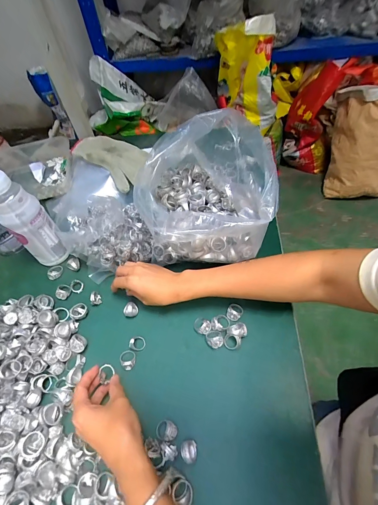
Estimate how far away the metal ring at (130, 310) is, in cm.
46.2
